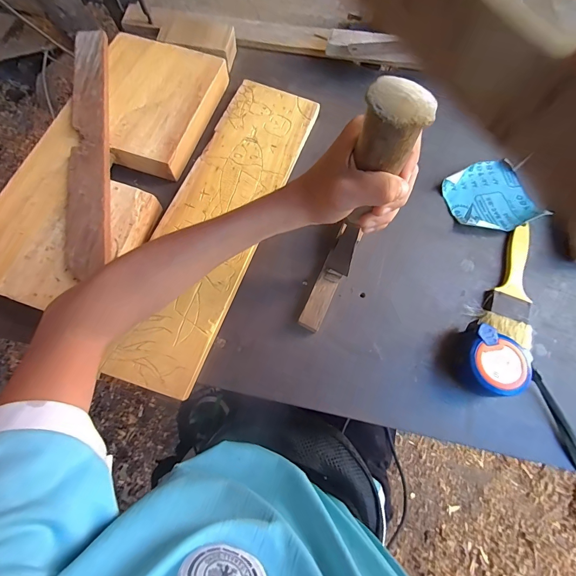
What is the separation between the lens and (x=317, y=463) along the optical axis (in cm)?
41.8

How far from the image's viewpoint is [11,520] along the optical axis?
0.607 feet

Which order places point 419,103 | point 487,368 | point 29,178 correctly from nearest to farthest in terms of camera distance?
point 419,103, point 487,368, point 29,178

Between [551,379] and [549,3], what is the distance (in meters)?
0.692

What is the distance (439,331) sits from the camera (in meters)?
0.382

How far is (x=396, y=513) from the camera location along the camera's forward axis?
0.970 m

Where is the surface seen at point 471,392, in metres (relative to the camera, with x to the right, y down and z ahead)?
(0.194, 0.108, 0.362)

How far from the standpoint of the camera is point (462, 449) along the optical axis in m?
1.006

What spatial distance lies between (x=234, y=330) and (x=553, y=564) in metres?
1.149

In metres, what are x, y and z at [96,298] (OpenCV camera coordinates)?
(-0.147, 0.007, 0.257)

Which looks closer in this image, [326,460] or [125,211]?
[125,211]

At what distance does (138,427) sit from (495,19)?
3.820ft

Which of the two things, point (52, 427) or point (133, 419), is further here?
point (133, 419)

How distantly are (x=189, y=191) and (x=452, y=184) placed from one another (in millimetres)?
337

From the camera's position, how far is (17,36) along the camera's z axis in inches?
45.79

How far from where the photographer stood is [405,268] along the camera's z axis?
0.403 meters

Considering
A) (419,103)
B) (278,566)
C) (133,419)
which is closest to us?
(419,103)

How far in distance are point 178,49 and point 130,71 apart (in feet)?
0.237

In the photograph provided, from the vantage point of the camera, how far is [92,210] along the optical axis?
34.7cm

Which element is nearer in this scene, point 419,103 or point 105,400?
point 419,103

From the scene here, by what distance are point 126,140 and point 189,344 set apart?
0.845 feet

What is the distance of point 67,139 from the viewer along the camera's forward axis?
38.2cm

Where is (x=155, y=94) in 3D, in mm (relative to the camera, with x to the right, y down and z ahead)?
(-170, -251, 412)
